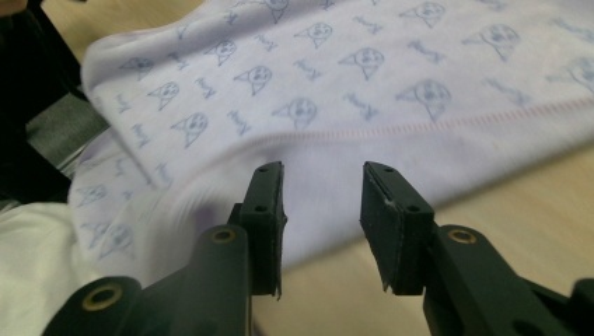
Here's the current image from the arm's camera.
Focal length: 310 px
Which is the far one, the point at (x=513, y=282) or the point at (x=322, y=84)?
The point at (x=322, y=84).
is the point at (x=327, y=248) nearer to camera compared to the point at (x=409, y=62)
Yes.
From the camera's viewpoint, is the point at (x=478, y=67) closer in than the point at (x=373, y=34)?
Yes.
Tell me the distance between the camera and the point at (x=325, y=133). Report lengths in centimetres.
Around 18.8 centimeters.
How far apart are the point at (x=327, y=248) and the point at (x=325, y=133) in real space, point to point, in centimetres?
Around 6.9 centimeters.
